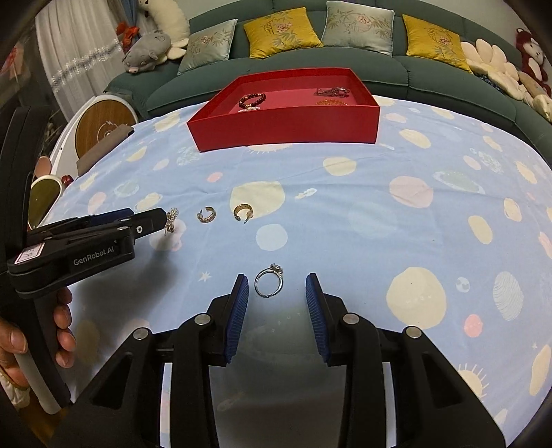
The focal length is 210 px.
Tell me: the surface at column 303, row 368 or the surface at column 174, row 143, which is nearer the camera?

The surface at column 303, row 368.

which is nearer, the surface at column 158, row 178 or the surface at column 389, row 155

The surface at column 389, row 155.

what is distance of the surface at column 157, row 262 to the camera

17.1 centimeters.

How far does the surface at column 355, row 156 lie from the point of view of this shot?

21.4 centimeters.

